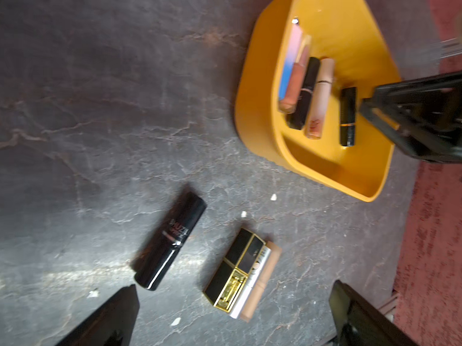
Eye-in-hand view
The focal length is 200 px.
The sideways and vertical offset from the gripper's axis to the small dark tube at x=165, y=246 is 0.055 metres left and 0.028 metres down.
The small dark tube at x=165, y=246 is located 0.086 metres from the end effector's fingertips.
